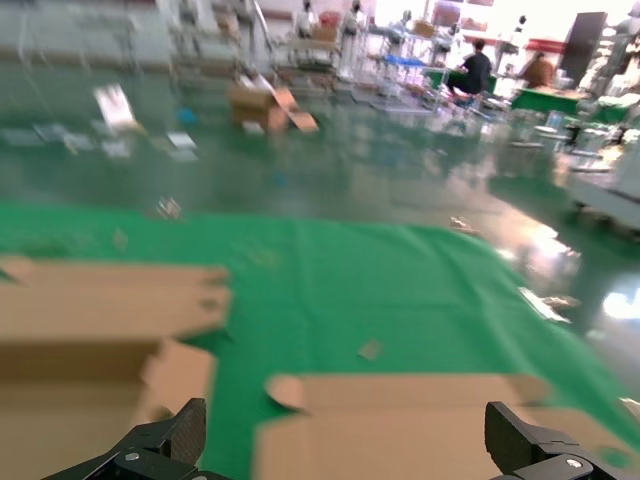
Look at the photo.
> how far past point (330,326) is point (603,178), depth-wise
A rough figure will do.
~2.9 m.
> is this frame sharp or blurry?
Blurry, most of the scene is smeared while the gripper fingers look fairly sharp.
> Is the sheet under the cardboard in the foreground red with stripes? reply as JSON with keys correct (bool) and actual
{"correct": false, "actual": "plain green sheet"}
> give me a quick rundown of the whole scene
A large indoor workspace with a shiny green floor and people near equipment in the background. Open brown cardboard pieces lie on a green sheet in the foreground, with black gripper fingers at the bottom edge. Scraps and another open carton are scattered on the floor beyond.
